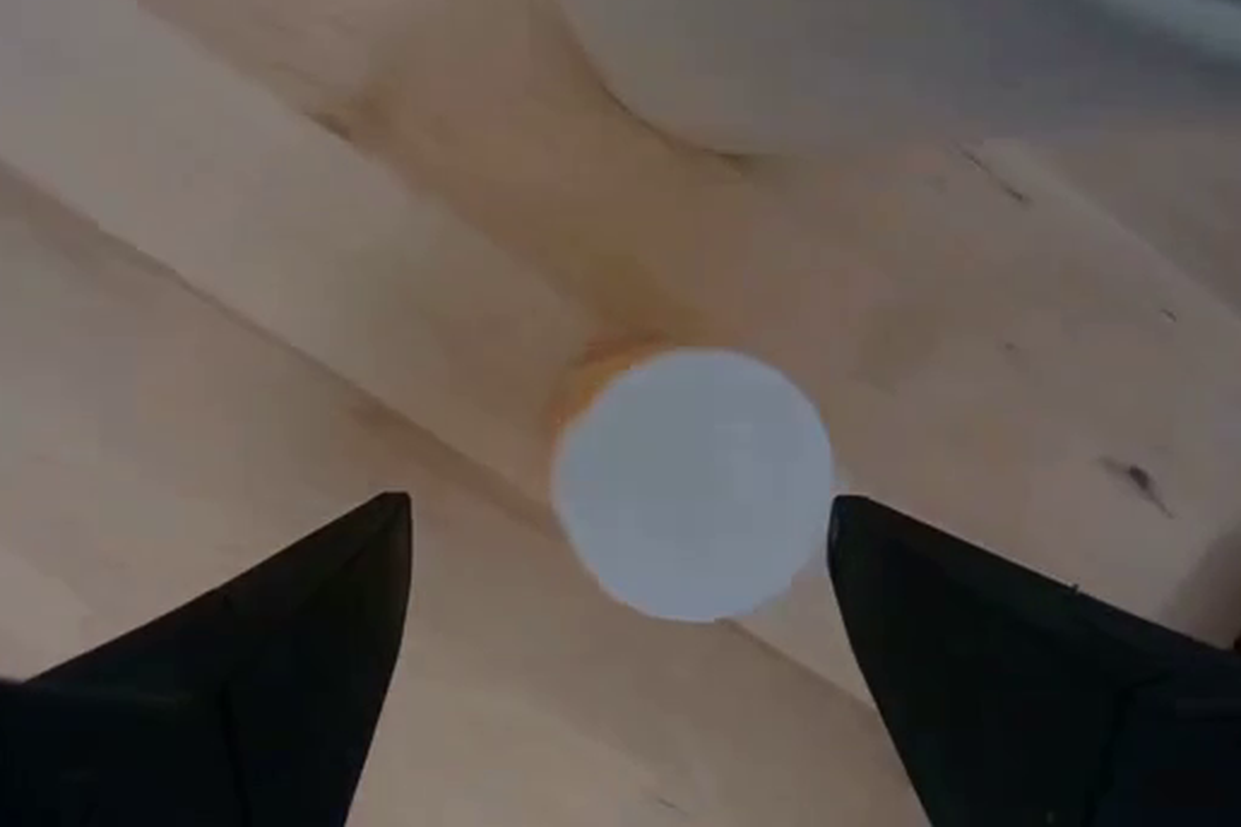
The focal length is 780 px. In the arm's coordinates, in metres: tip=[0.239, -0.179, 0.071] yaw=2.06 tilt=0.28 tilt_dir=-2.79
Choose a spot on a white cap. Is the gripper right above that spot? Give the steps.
White cap: pixel (693, 484)
Going straight down, the gripper lands at: (622, 507)
Offset right in the picture ≈ 0.012 m
Offset up in the picture ≈ 0.004 m
Picture right, in the arm's axes = (cos(yaw), sin(yaw)) = (cos(2.06), sin(2.06)) = (-0.470, 0.883)
Picture up, in the arm's axes = (-sin(yaw), cos(yaw)) = (-0.883, -0.470)
Move = offset right * picture right + offset up * picture up = 0.012 * (-0.470, 0.883) + 0.004 * (-0.883, -0.470) = (-0.009, 0.009) m
Goal = tip + move = (0.239, -0.179) + (-0.009, 0.009) = (0.230, -0.170) m
Distance to move = sqrt((-0.009)^2 + 0.009^2) = 0.013 m
Lined up (within 0.02 m)? 0.013 < 0.02, so yes
